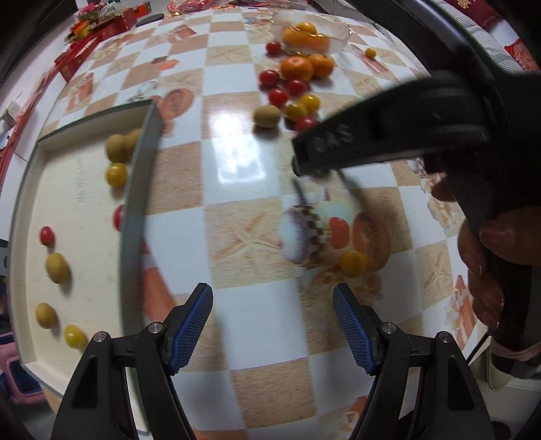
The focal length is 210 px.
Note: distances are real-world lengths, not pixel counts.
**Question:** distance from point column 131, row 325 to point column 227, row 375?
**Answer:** About 8.2 centimeters

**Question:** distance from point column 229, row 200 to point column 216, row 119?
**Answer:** About 9.0 centimeters

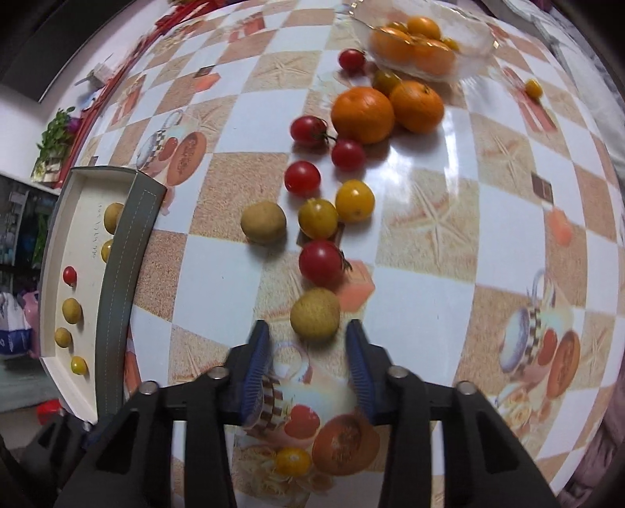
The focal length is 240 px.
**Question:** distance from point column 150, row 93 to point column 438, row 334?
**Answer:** About 40.6 centimeters

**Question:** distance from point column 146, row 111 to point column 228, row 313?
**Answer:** About 27.7 centimeters

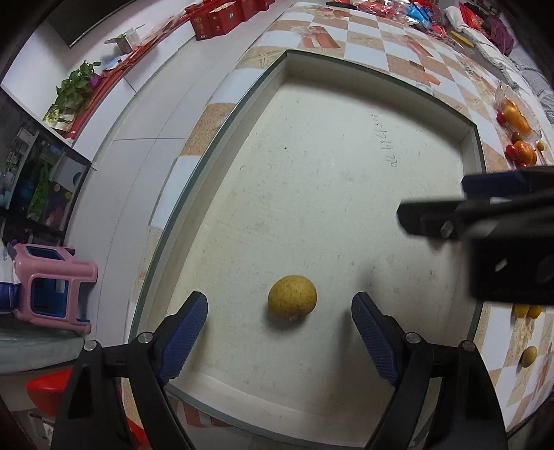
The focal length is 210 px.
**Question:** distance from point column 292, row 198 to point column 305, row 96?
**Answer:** About 11.1 centimeters

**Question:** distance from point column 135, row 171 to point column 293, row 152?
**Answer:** About 104.8 centimeters

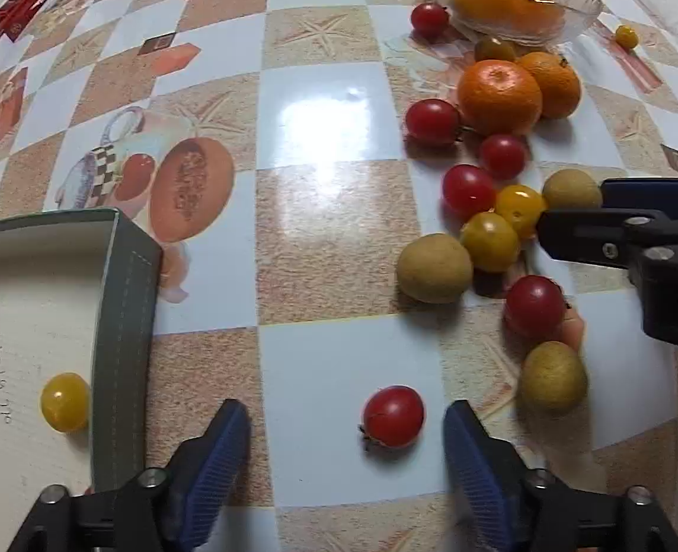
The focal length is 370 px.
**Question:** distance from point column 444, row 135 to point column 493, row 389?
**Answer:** About 10.1 centimeters

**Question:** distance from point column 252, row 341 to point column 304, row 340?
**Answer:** About 1.9 centimeters

